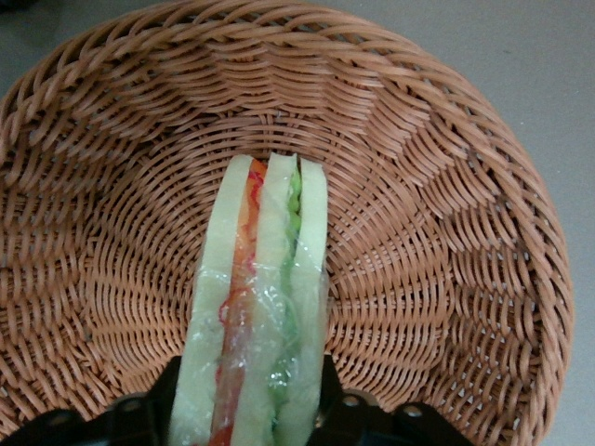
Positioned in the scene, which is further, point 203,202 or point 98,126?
point 203,202

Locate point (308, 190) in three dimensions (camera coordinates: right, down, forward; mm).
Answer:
(4, -18, 171)

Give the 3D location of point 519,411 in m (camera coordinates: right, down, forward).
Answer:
(0.106, 0.089, 0.174)

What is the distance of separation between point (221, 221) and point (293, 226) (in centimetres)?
3.1

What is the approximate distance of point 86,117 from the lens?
0.164 metres

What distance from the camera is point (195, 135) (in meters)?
0.186

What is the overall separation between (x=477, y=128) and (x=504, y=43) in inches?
2.56

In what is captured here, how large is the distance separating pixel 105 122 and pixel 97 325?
122mm

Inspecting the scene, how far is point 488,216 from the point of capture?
0.554 feet

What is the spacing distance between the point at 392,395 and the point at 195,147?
0.182m

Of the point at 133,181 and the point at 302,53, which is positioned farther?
the point at 133,181

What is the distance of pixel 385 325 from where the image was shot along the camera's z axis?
206 mm

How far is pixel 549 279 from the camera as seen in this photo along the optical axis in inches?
6.25

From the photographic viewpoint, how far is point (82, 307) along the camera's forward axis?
0.212 m

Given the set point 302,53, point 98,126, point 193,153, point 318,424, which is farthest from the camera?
point 193,153

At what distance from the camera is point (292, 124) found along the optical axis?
0.182 meters

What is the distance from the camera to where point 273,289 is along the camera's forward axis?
14.3cm

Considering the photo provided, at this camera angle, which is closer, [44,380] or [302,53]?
[302,53]

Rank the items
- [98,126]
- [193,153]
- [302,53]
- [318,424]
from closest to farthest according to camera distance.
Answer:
[318,424] < [302,53] < [98,126] < [193,153]

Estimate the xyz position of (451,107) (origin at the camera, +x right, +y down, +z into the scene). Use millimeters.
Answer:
(62, -49, 147)

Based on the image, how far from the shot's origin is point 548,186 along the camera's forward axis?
193 mm

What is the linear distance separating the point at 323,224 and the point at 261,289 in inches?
1.68

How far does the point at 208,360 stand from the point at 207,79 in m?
0.121
